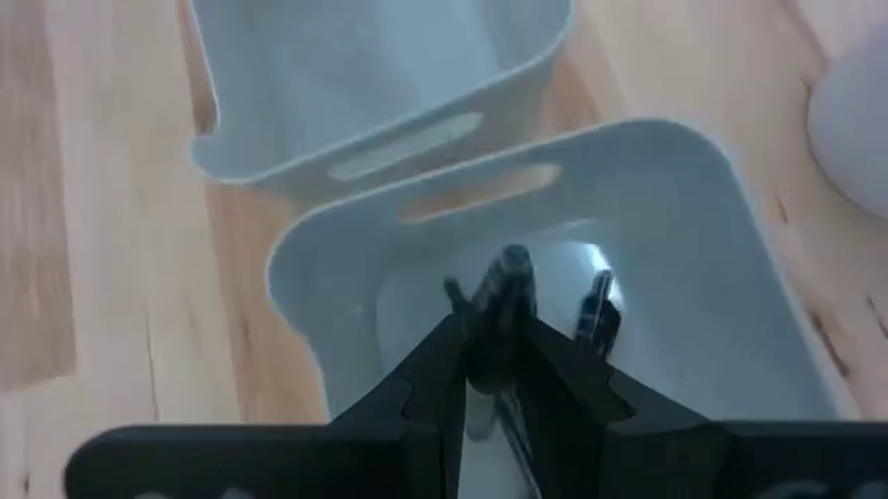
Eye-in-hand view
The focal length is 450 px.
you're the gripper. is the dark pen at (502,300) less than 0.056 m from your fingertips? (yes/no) Yes.
